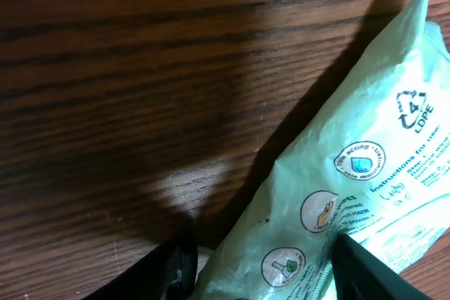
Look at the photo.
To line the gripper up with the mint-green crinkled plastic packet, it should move 41mm right and 39mm up.
